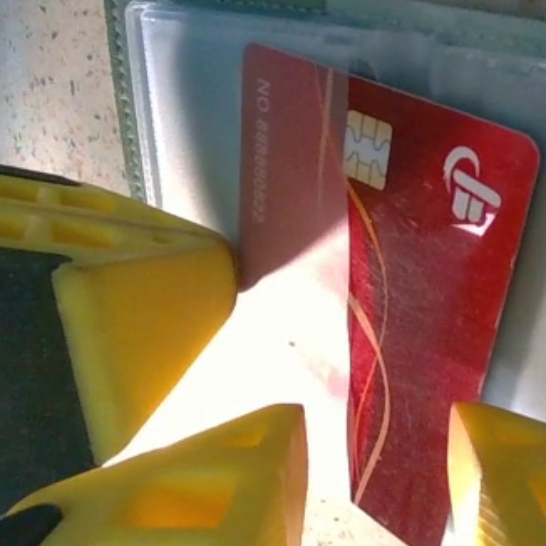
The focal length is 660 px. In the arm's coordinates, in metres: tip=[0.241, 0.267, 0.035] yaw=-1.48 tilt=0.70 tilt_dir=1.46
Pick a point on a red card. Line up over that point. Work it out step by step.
Red card: at (437, 181)
Spot straight below the gripper: (443, 380)
Gap right in the picture: about -0.002 m
Gap up in the picture: about 0.034 m
Picture right, in the arm's axes = (cos(yaw), sin(yaw)) = (cos(-1.48), sin(-1.48)) = (0.091, -0.996)
Picture up, in the arm's axes = (-sin(yaw), cos(yaw)) = (0.996, 0.091)
Move = gap right * picture right + gap up * picture up = -0.002 * (0.091, -0.996) + 0.034 * (0.996, 0.091) = (0.034, 0.005) m
New position = tip + move = (0.241, 0.267) + (0.034, 0.005) = (0.275, 0.272) m
Distance to move = sqrt(0.034^2 + 0.005^2) = 0.034 m
Lined up already (within 0.02 m)? 0.034 >= 0.02, so no
